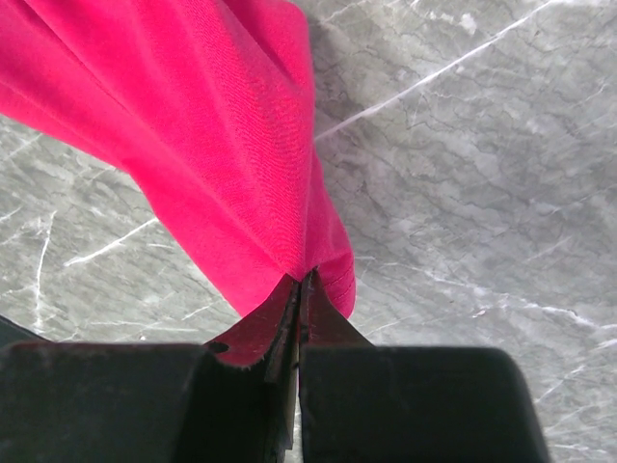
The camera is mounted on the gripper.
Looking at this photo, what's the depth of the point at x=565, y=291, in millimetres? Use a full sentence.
Along the camera's viewing axis, the point at x=565, y=291 is 233 millimetres out.
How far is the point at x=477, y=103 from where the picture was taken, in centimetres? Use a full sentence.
The z-distance from the camera to the point at x=477, y=103 is 18.1 centimetres.
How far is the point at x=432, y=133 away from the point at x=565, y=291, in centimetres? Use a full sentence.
The Euclidean distance from the point at x=432, y=133 to the point at x=565, y=291 measures 13.6 centimetres.
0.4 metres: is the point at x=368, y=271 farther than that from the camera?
no
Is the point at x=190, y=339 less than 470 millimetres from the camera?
yes
